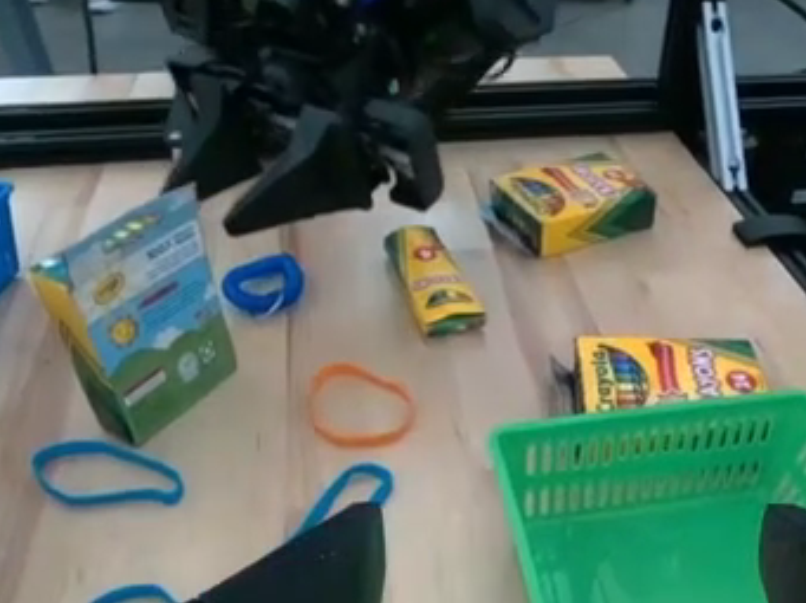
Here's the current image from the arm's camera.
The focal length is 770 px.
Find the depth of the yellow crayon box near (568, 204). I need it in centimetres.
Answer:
It's roughly 52.8cm from the lens.
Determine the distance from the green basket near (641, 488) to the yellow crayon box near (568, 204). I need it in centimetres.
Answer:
Approximately 24.6cm.
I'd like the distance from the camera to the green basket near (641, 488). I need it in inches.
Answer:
Around 14.1in.
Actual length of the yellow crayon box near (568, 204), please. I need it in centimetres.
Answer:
Looks like 11.2cm.
